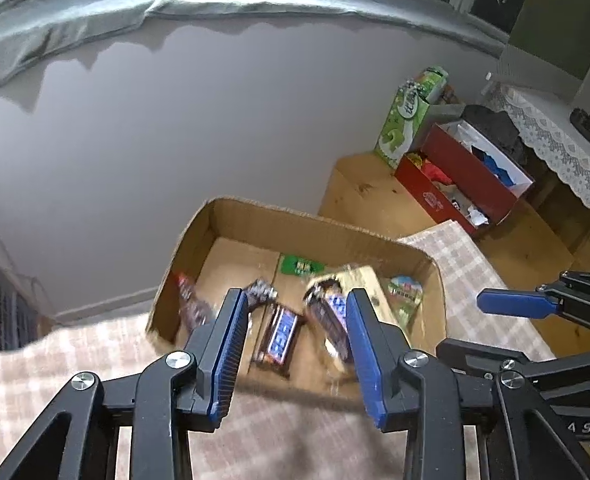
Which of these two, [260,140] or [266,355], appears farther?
[260,140]

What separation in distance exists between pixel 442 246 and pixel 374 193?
1.461ft

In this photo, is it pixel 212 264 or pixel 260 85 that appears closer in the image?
pixel 212 264

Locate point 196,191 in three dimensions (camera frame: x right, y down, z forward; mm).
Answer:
(-239, -114, 760)

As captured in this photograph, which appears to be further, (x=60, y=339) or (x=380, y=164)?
(x=380, y=164)

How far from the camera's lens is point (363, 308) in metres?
0.109

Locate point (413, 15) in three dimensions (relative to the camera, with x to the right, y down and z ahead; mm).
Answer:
(325, -605, 696)

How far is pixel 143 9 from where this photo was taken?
0.379m

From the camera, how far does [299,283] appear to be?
359 mm

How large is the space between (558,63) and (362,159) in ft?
3.956

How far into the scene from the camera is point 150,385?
0.069 metres

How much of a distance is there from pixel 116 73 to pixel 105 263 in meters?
0.530

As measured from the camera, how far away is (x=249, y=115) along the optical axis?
665mm

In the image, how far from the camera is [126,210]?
694 mm

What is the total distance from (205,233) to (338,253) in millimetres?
148

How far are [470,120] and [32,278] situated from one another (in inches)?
54.51

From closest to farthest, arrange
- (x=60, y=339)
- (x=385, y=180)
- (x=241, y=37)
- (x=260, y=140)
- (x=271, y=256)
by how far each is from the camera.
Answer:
(x=60, y=339)
(x=271, y=256)
(x=241, y=37)
(x=260, y=140)
(x=385, y=180)

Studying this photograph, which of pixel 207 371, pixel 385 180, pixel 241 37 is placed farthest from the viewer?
pixel 385 180

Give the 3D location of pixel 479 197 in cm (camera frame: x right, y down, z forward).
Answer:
(48.8, -10.3, 76.2)

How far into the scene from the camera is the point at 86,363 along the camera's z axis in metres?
0.256

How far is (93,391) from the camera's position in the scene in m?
0.064

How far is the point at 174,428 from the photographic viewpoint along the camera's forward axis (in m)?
0.059

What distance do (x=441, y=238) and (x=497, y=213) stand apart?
1.393ft
